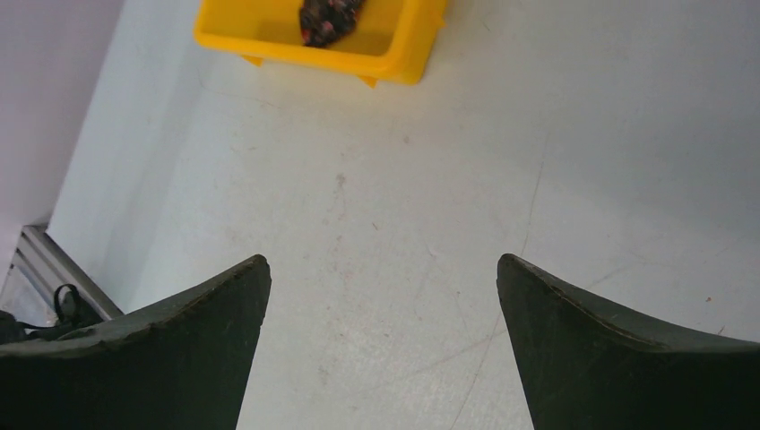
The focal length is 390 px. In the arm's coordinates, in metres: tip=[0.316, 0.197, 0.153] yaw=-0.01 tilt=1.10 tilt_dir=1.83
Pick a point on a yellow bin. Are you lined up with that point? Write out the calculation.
Yellow bin: at (249, 27)
Going straight down, the gripper lands at: (483, 266)
Offset right in the image ≈ -0.232 m
Offset up in the image ≈ 0.258 m
Image right, in the arm's axes = (cos(yaw), sin(yaw)) = (cos(-0.01), sin(-0.01)) = (1.000, -0.010)
Image up, in the arm's axes = (-sin(yaw), cos(yaw)) = (0.010, 1.000)
Move = offset right * image right + offset up * image up = -0.232 * (1.000, -0.010) + 0.258 * (0.010, 1.000) = (-0.229, 0.260) m
New position = tip + move = (0.316, 0.197) + (-0.229, 0.260) = (0.087, 0.457) m
Distance to move = sqrt((-0.229)^2 + 0.260^2) = 0.346 m
Lined up (within 0.02 m)? 0.346 >= 0.02, so no
